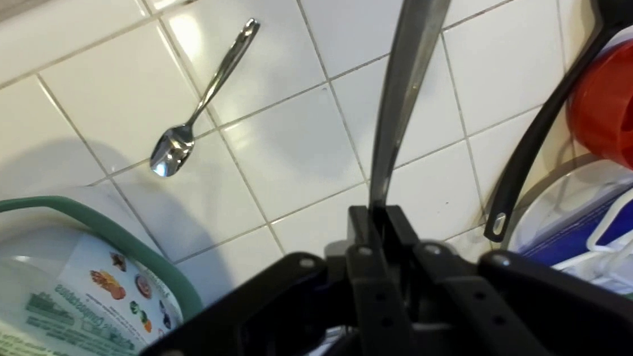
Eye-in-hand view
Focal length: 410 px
**Question:** Has the surface at column 53, row 35 got more than 200 mm of space between it and the camera?
**Answer:** yes

**Question:** Has the surface at column 371, row 347 got more than 46 mm of space between it and the camera?
**Answer:** yes

**Question:** Has the surface at column 283, row 230 got more than 700 mm of space between it and the camera?
**Answer:** no

**Question:** Has the surface at column 241, row 130 got more than 300 mm of space between it and the camera?
**Answer:** yes

**Question:** Has the surface at column 589, row 75 got more than 710 mm of space between it and the camera?
**Answer:** no

